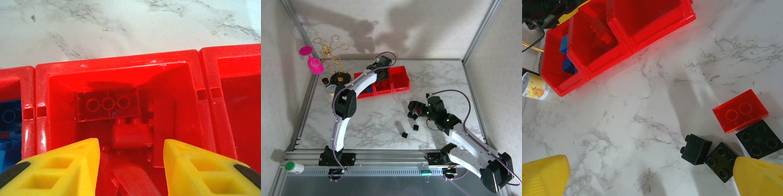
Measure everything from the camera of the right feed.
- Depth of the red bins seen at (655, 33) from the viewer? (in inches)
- I'd estimate 10.8 in.
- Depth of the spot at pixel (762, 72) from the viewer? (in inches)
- I'd estimate 8.0 in.
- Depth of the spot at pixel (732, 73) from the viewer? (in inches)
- I'd estimate 8.8 in.
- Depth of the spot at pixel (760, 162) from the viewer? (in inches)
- I'd estimate 3.2 in.
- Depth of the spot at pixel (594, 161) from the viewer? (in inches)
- I'd estimate 13.0 in.
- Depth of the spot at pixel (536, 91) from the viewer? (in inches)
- I'd estimate 19.7 in.
